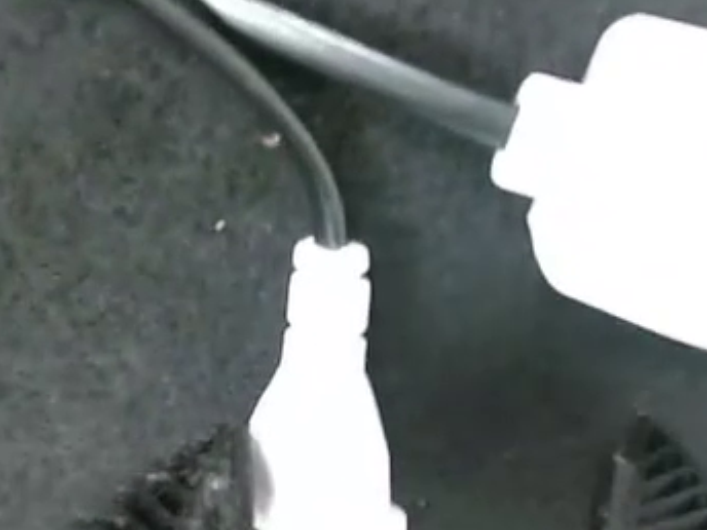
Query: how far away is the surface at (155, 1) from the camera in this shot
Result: approx. 4.1in
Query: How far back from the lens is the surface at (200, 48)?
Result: approx. 4.2in
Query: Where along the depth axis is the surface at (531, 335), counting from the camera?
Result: approx. 4.7in
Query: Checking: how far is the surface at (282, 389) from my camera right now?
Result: approx. 4.5in
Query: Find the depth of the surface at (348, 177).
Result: approx. 4.4in
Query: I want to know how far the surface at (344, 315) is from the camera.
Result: approx. 4.4in
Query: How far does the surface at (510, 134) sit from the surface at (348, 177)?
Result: approx. 0.8in
